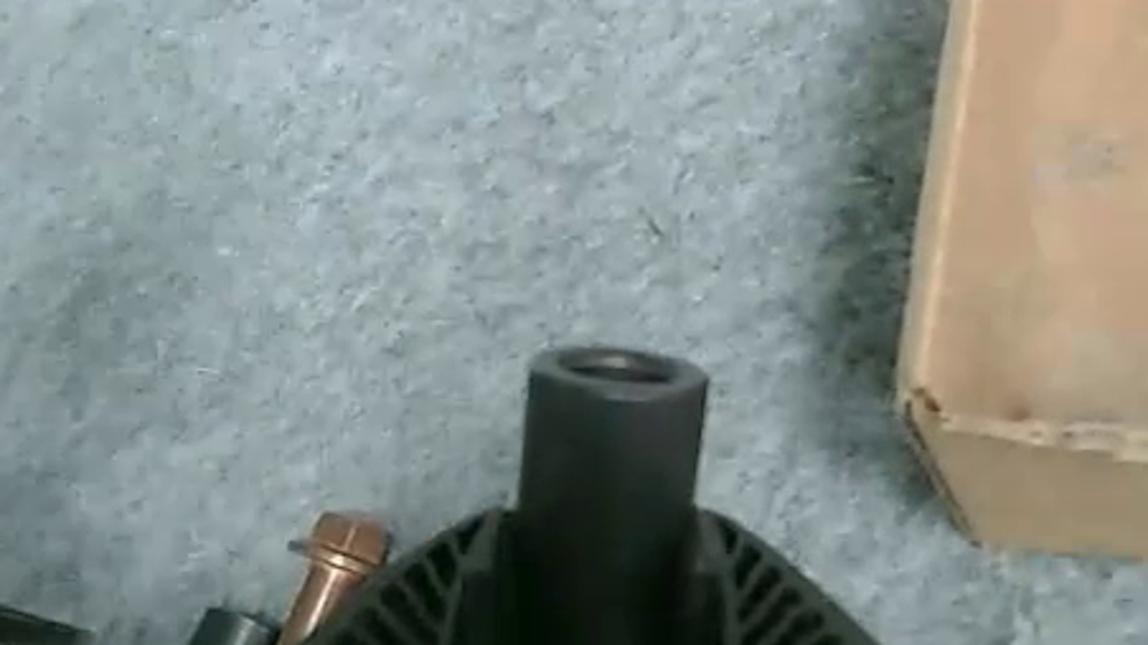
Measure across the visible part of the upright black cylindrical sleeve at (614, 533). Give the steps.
True size ≈ 1.8 cm
Edges: (521, 525), (688, 540)
Size in pixels = sqrt((688 - 521)^2 + (540 - 525)^2) = 168 px
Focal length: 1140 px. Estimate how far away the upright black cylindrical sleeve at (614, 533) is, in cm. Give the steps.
Depth = focal length * true size / size in pixels = 1140 * 1.8 / 168 = 12.2 cm
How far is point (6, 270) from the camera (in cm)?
33.9
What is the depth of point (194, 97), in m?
0.35
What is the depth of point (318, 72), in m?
0.33
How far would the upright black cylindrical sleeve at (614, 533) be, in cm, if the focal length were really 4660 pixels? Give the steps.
Depth = focal length * true size / size in pixels = 4660 * 1.8 / 168 = 49.9 cm
